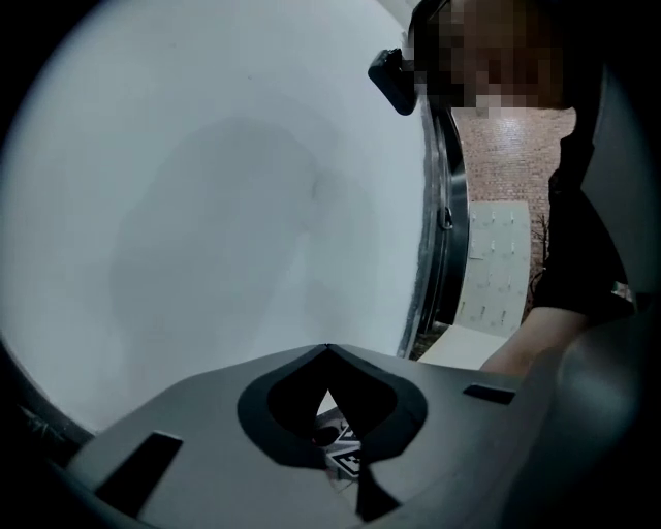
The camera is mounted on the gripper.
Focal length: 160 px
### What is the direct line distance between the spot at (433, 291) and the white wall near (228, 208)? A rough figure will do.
Approx. 130 centimeters

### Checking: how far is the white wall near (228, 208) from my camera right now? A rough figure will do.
Approx. 15 centimeters

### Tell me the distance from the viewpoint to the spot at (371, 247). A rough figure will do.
Approx. 32 centimeters

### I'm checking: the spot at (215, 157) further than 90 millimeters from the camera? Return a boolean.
True

